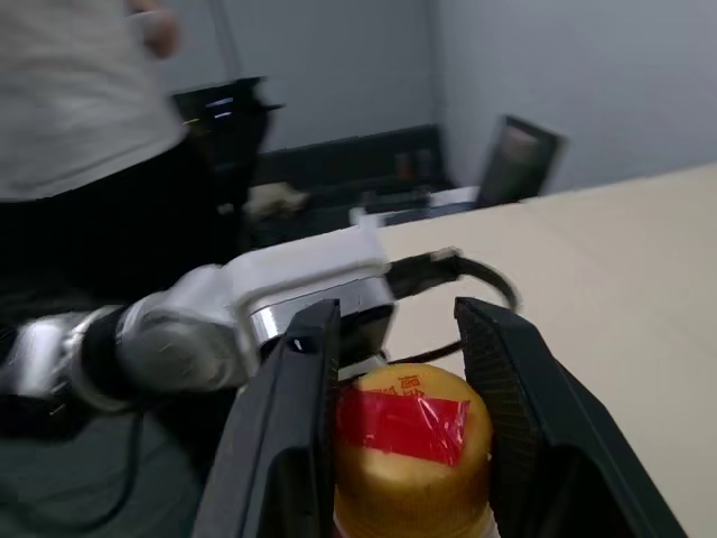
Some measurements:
Prompt: Depth to the spot at column 68, row 146, please.
Response: Somewhere near 640 mm.

Prompt: I want to know how far the spot at column 122, row 402 is from the spot at column 421, row 410.
Response: Roughly 238 mm.

Prompt: Identify the one closer to the camera: the spot at column 445, row 504 or the spot at column 54, row 379.
Response: The spot at column 445, row 504 is the nearer one.

Prompt: What's the depth of the spot at column 629, row 446 in this frame?
Response: Depth: 61 mm.

